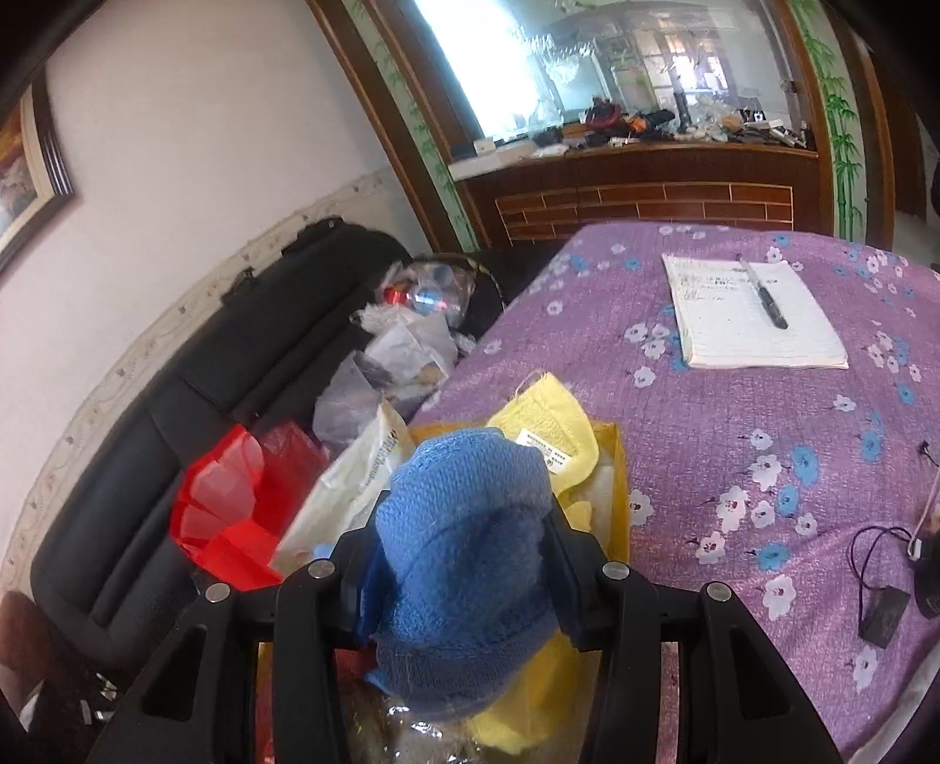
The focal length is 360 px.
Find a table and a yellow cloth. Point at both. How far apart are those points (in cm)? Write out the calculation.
Table: pixel (764, 447), depth ≈ 17.6 cm
Yellow cloth: pixel (553, 424), depth ≈ 19.9 cm
Gap in the image plane ≈ 15.0 cm
Depth gap = 19.9 − 17.6 = 2.3 cm
Straight-line distance = √(gap in the image plane² + depth gap²) = √(15.0² + 2.3²) = 15.2 cm
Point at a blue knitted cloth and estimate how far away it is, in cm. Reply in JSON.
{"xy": [465, 559], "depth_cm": 7.7}
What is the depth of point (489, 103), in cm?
100.5
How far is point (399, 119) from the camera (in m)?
1.10
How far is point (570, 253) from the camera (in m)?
0.46
